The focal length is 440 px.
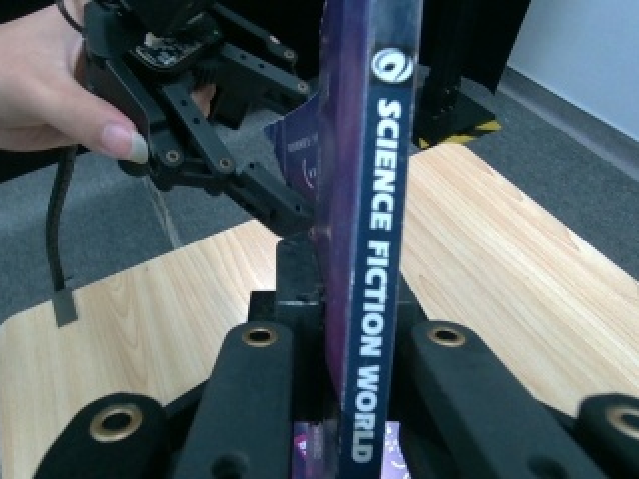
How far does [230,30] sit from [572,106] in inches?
64.96

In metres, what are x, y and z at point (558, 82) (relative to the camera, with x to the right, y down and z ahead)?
(0.832, -0.550, 1.574)

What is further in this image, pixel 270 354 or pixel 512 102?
pixel 512 102

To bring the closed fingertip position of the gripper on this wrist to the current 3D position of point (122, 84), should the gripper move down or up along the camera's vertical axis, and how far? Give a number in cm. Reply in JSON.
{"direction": "up", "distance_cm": 7.2}

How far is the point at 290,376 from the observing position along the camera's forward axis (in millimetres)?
62

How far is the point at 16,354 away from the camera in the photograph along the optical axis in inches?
15.74

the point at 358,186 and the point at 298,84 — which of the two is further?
the point at 298,84

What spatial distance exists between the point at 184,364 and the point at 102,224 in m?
1.101

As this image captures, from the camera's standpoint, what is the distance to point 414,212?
1.696 ft

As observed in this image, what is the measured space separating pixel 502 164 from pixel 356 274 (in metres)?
1.552

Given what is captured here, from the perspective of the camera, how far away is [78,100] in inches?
7.02

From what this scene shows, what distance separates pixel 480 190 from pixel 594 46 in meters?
1.229

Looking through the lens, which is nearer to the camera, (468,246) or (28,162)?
(468,246)

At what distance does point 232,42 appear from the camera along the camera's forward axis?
0.225 metres

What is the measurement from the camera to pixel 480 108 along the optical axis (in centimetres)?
165.3

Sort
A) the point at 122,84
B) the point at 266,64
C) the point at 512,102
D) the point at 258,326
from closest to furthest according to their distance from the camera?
the point at 258,326, the point at 122,84, the point at 266,64, the point at 512,102

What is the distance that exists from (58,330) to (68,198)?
1.170m

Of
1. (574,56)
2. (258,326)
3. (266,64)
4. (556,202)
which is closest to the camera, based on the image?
(258,326)

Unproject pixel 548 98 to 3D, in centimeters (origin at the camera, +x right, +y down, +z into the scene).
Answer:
(82.1, -50.9, 161.9)

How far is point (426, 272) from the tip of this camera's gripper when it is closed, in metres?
0.369

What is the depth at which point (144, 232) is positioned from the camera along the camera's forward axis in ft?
4.285

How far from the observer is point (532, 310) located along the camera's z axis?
434 mm

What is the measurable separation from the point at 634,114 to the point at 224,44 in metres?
1.584

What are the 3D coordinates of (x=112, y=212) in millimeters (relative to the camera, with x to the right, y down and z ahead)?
(-673, -88, 1360)

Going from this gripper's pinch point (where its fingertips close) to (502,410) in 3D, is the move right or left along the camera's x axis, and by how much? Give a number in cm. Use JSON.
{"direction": "right", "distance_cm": 2.3}

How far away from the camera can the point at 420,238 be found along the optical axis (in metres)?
0.492

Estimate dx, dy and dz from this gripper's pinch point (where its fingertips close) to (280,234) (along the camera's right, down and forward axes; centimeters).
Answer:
(-1.9, -0.9, 9.1)
